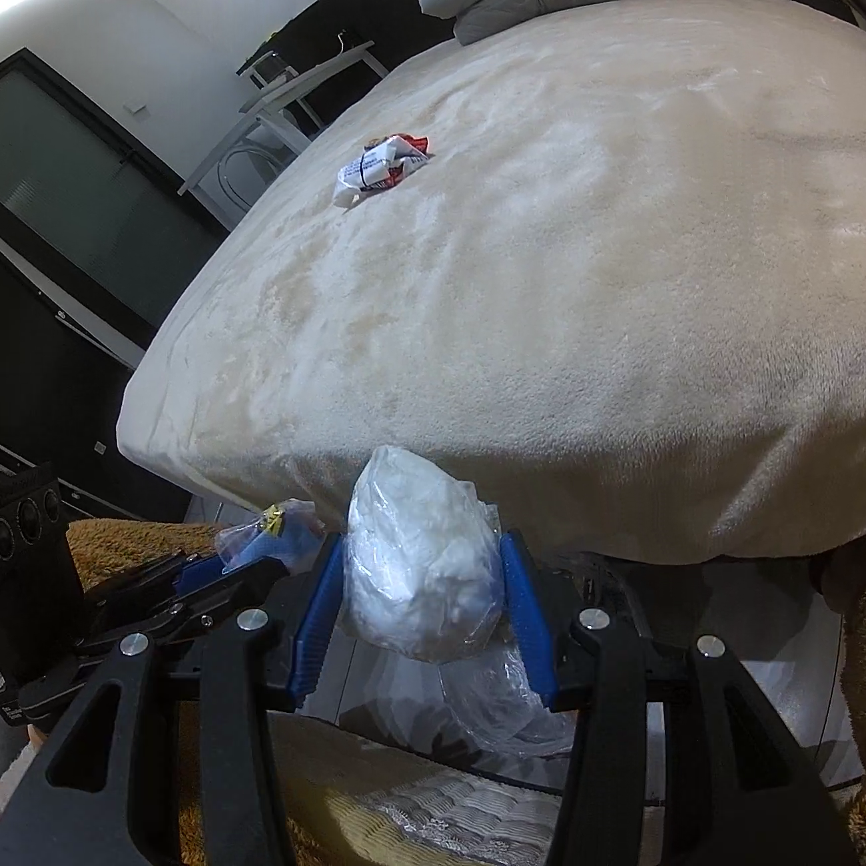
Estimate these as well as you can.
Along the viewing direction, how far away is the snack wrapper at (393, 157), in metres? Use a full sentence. From the lens, the snack wrapper at (393, 157) is about 0.266 metres away.
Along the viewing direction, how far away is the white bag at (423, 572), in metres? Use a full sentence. From the lens, the white bag at (423, 572) is about 0.091 metres away.
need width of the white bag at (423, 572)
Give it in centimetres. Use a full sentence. To grasp the white bag at (423, 572), the gripper must open about 4.0 centimetres.
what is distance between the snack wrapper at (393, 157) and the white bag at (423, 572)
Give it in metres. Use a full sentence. The real-world distance between the snack wrapper at (393, 157) and the white bag at (423, 572) is approximately 0.310 metres.
